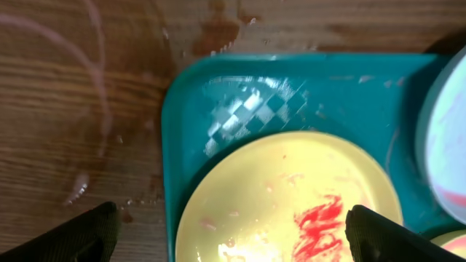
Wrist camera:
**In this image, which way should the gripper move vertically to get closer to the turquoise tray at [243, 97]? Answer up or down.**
Up

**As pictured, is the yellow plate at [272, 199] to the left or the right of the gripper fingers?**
Right

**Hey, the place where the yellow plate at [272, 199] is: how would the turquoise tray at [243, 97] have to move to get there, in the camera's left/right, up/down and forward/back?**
2.5 centimetres right, 8.5 centimetres down, 0.9 centimetres forward

